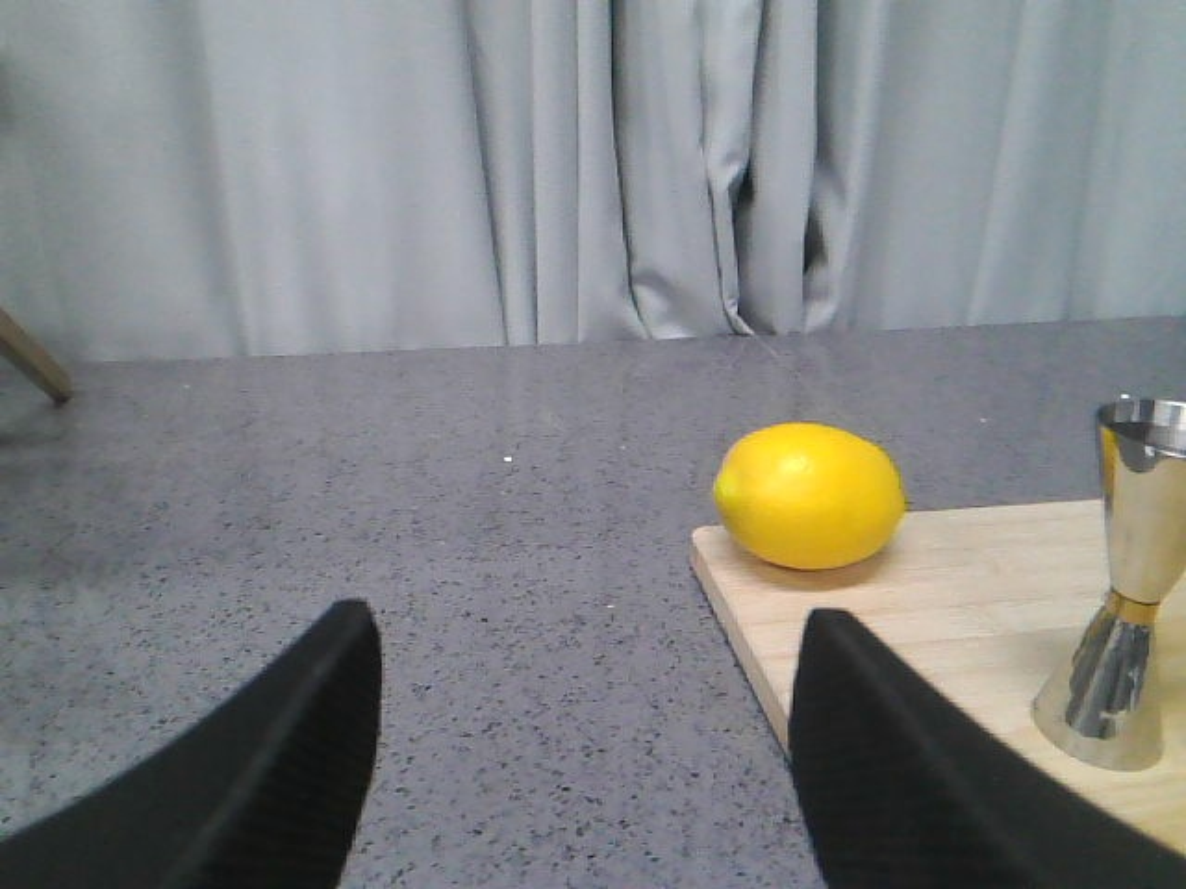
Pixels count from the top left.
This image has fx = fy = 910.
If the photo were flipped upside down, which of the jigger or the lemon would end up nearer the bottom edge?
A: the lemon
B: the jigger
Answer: A
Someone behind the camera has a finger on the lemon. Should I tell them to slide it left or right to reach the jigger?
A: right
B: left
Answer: A
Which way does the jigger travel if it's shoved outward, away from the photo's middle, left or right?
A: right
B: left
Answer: A
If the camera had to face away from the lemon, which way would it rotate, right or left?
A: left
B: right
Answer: A
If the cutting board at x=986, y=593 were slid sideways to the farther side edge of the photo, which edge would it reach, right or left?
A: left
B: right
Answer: A
